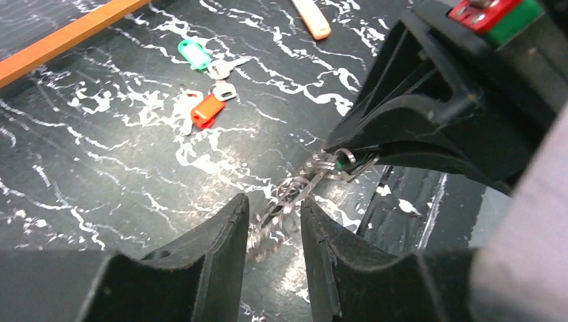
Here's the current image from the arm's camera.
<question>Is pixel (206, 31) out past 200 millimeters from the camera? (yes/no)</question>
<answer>Yes.</answer>
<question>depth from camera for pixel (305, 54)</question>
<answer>Approximately 376 millimeters.</answer>
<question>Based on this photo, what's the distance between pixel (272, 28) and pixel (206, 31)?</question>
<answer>Approximately 85 millimeters.</answer>
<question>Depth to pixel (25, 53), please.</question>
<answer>Approximately 299 millimeters.</answer>
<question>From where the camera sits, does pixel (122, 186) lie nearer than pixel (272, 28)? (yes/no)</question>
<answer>Yes.</answer>
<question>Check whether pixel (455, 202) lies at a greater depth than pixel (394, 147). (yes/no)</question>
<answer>Yes.</answer>
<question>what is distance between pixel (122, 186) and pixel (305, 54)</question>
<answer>Approximately 268 millimeters.</answer>
